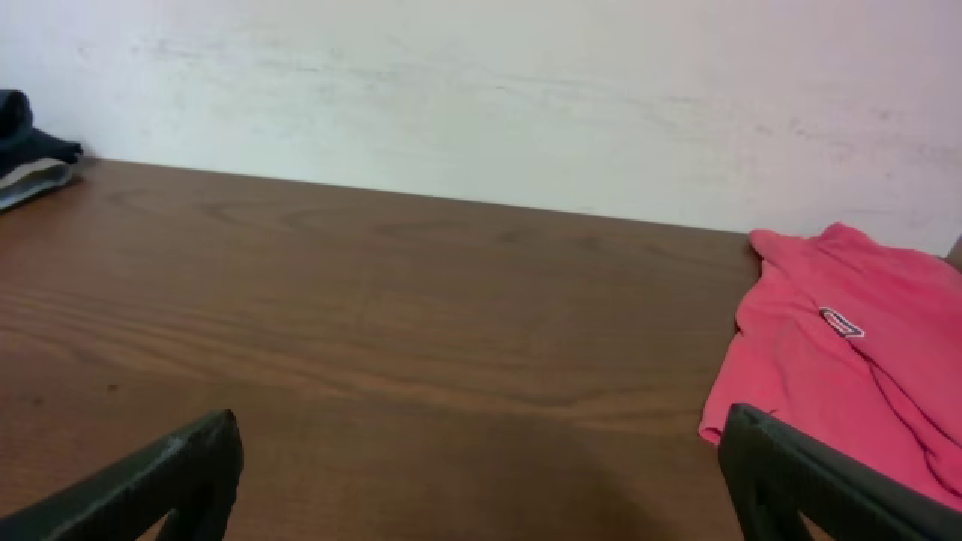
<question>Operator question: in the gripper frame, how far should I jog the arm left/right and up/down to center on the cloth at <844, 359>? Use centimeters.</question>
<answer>30.6 cm right, 16.6 cm down</answer>
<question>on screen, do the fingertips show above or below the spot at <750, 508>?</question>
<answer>above</answer>
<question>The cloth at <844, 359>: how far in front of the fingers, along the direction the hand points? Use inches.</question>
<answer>10.5 in</answer>
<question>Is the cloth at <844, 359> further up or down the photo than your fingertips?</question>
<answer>up</answer>
